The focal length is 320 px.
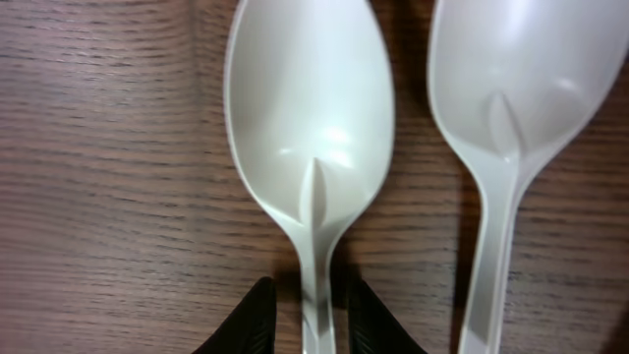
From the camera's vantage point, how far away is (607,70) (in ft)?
0.224

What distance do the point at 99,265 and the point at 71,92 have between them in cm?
5.4

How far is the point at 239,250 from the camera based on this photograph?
0.096 meters

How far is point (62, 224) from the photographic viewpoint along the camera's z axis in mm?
98

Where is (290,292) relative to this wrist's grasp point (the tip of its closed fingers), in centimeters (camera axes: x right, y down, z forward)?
(-0.6, 0.1, 0.4)

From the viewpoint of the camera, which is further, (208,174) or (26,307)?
(26,307)

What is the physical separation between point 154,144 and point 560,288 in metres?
0.123

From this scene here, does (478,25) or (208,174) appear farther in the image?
(208,174)

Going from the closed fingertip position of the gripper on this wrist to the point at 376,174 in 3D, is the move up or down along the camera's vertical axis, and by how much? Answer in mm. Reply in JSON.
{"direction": "up", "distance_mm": 35}

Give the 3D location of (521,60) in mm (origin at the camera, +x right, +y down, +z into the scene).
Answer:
(45, -25, 68)

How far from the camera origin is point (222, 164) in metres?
0.088

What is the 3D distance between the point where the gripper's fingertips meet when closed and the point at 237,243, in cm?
2.6

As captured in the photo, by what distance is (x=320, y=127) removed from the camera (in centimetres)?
7.8

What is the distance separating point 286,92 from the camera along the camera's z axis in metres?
0.075

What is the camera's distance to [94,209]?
0.315ft

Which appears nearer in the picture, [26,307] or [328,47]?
[328,47]

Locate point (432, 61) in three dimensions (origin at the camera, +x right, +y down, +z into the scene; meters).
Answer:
(0.027, -0.025, 0.071)

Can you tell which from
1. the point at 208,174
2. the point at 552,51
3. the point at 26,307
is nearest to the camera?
the point at 552,51

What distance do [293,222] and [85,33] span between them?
0.072 meters

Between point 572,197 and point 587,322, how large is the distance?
0.136ft

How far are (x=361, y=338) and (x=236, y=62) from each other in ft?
0.232

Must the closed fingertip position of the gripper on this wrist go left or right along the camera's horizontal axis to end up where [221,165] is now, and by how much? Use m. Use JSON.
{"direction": "left", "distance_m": 0.025}

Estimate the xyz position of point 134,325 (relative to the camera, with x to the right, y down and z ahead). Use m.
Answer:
(-0.061, 0.051, 0.108)

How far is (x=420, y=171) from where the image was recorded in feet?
0.277

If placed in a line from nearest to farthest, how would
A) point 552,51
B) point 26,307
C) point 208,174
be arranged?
point 552,51 → point 208,174 → point 26,307

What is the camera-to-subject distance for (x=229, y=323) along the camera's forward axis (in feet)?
0.215
